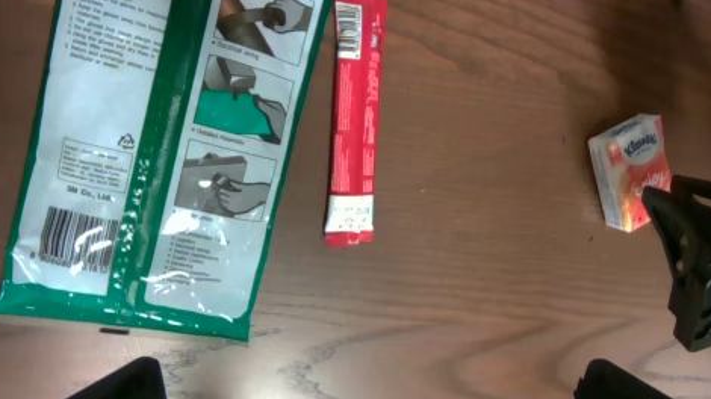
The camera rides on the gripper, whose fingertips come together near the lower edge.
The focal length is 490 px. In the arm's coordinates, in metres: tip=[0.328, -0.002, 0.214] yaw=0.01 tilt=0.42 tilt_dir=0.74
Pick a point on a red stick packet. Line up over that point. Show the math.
Red stick packet: at (360, 5)
Going straight down, the gripper lands at: (254, 208)
Error right in the image ~ 0.066 m
Error up in the image ~ 0.119 m
Image right, in the arm's axes = (cos(yaw), sin(yaw)) = (cos(0.01), sin(0.01)) = (1.000, 0.010)
Image up, in the arm's axes = (-sin(yaw), cos(yaw)) = (-0.010, 1.000)
Move = error right * image right + error up * image up = 0.066 * (1.000, 0.010) + 0.119 * (-0.010, 1.000) = (0.065, 0.120) m
New position = tip + move = (0.328, -0.002) + (0.065, 0.120) = (0.393, 0.118) m
Distance to move = sqrt(0.065**2 + 0.120**2) = 0.136 m
Lined up already (within 0.02 m)? 0.136 >= 0.02, so no
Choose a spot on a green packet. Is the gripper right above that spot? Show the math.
Green packet: at (183, 53)
Going straight down, the gripper lands at: (254, 208)
Error right in the image ~ -0.035 m
Error up in the image ~ 0.086 m
Image right, in the arm's axes = (cos(yaw), sin(yaw)) = (cos(0.01), sin(0.01)) = (1.000, 0.010)
Image up, in the arm's axes = (-sin(yaw), cos(yaw)) = (-0.010, 1.000)
Move = error right * image right + error up * image up = -0.035 * (1.000, 0.010) + 0.086 * (-0.010, 1.000) = (-0.036, 0.086) m
New position = tip + move = (0.328, -0.002) + (-0.036, 0.086) = (0.292, 0.084) m
Distance to move = sqrt((-0.036)**2 + 0.086**2) = 0.093 m
Lined up (within 0.02 m)? 0.093 >= 0.02, so no
